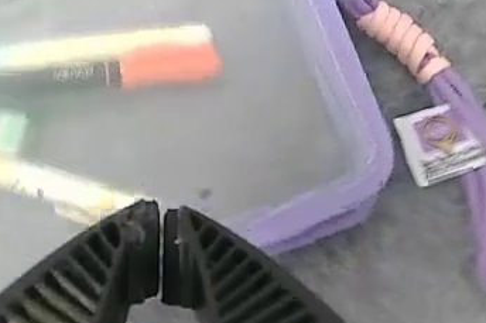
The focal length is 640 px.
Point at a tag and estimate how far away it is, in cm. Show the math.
Location: (442, 150)
Edges: (431, 108), (454, 177)
Size in the image = √((454 - 431)² + (177 - 108)²) = 73 px
Actual size ≈ 3.1 cm
Depth = focal length · actual size / size in the image = 640 · 3.1 / 73 = 27.2 cm
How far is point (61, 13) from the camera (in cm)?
28.6
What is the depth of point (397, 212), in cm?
25.5
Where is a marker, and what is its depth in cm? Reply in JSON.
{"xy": [166, 62], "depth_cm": 27.9}
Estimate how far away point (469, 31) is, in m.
0.292
